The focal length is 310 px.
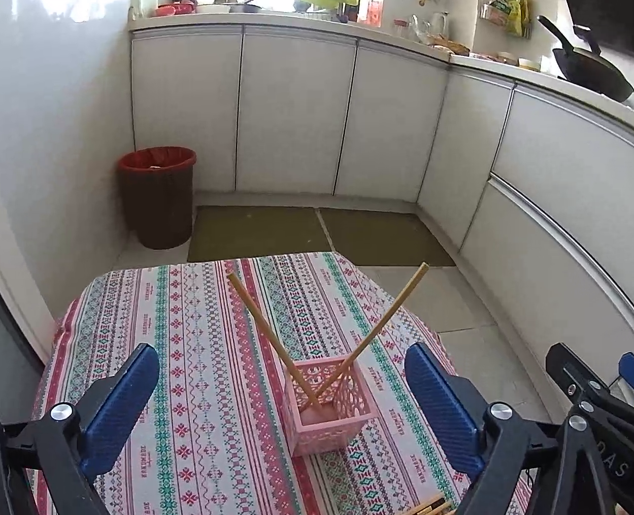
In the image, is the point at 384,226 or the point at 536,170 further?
the point at 384,226

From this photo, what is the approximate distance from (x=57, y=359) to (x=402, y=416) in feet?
1.618

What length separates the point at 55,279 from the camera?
1.638 feet

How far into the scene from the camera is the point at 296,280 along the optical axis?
0.545 meters

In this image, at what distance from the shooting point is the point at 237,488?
10.26 inches

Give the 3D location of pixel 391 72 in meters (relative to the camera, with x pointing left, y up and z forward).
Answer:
(-0.299, 0.696, 1.017)

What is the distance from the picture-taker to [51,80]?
38.2cm

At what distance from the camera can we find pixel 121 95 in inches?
30.74

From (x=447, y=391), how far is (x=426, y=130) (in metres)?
1.310

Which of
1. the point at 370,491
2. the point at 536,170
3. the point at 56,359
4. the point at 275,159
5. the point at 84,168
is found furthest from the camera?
the point at 275,159

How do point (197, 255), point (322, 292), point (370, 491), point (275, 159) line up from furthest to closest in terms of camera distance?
point (275, 159) → point (197, 255) → point (322, 292) → point (370, 491)

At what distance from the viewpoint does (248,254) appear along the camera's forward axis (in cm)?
103.3

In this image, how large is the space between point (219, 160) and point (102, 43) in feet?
2.071

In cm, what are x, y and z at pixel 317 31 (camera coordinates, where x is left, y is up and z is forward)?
(-2.4, 78.5, 88.4)

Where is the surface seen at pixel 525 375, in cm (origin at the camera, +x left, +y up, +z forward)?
(-65.3, -35.4, 75.6)

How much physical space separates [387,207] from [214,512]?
52.72 inches

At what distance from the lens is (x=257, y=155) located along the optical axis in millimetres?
1131

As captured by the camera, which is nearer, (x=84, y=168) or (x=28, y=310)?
(x=28, y=310)

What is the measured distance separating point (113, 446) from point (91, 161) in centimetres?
85.9

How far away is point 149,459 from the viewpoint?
26.0 cm

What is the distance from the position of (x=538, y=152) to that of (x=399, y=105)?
591 mm

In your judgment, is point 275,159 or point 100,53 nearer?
point 100,53

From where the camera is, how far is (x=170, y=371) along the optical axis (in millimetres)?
364
